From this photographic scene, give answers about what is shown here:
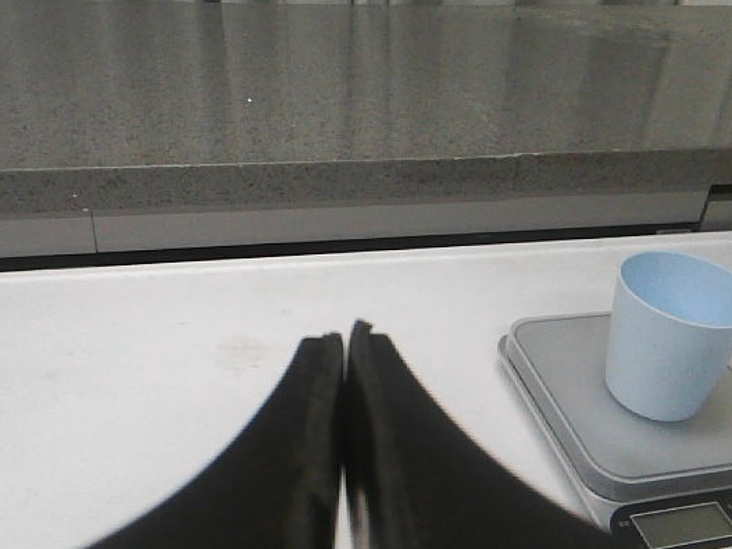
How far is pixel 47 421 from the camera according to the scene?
44.7cm

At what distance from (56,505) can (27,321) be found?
182 mm

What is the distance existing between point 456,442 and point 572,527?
0.063 ft

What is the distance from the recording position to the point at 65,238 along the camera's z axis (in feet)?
1.908

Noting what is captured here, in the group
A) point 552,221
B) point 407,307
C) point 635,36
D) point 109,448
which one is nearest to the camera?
point 109,448

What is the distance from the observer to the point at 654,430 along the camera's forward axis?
42.5 centimetres

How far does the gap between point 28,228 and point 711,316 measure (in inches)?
20.39

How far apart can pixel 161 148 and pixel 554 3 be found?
0.885 m

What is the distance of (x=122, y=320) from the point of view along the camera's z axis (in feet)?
1.755

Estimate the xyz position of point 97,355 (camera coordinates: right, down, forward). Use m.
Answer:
(-0.197, 0.059, 0.502)

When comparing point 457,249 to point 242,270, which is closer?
point 242,270

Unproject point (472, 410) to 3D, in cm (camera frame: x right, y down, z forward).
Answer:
(7.3, 9.3, 47.9)

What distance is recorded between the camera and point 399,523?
7.0 centimetres

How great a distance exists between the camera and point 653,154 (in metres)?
0.638

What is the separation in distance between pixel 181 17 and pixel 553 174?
635 mm

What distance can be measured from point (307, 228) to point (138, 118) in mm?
195

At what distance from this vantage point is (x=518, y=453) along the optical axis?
45.0cm

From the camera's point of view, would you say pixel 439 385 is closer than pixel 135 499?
No

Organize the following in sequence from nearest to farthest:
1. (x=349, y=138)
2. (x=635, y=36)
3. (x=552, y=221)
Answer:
(x=349, y=138), (x=552, y=221), (x=635, y=36)

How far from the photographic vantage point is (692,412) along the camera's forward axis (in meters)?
0.426

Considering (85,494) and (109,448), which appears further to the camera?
(109,448)

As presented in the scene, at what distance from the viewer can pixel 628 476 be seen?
1.300 feet

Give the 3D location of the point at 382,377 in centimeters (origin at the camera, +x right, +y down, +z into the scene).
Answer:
(0.2, 1.5, 10.3)
